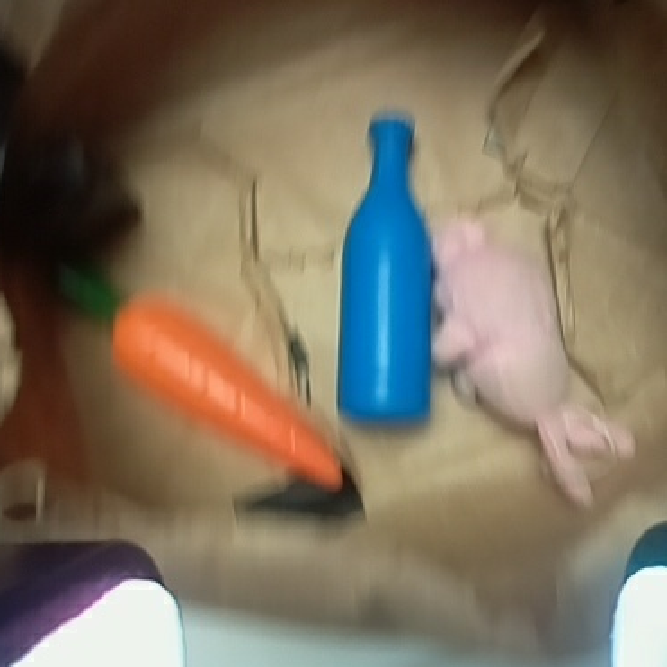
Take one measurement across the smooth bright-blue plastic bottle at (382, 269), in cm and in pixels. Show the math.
Real size ≈ 3.1 cm
Edge pixels: (342, 269), (432, 271)
Size in the image = √((432 − 342)² + (271 − 269)²) = 90 px
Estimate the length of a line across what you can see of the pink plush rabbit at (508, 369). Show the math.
Real size ≈ 3.9 cm
Edge pixels: (462, 394), (562, 341)
Size in the image = √((562 − 462)² + (394 − 341)²) = 113 px
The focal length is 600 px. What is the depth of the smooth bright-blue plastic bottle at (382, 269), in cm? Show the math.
Depth = focal length × real size ÷ size in the image = 600 × 3.1 ÷ 90 = 20.7 cm
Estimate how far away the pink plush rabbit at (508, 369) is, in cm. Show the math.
Depth = focal length × real size ÷ size in the image = 600 × 3.9 ÷ 113 = 20.7 cm
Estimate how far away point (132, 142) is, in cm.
23.0
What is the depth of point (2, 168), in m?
0.15
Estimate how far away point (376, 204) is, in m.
0.21
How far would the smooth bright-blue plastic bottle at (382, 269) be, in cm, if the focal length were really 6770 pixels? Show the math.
Depth = focal length × real size ÷ size in the image = 6770 × 3.1 ÷ 90 = 233.2 cm
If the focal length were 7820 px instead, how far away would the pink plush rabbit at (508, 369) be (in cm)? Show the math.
Depth = focal length × real size ÷ size in the image = 7820 × 3.9 ÷ 113 = 269.9 cm
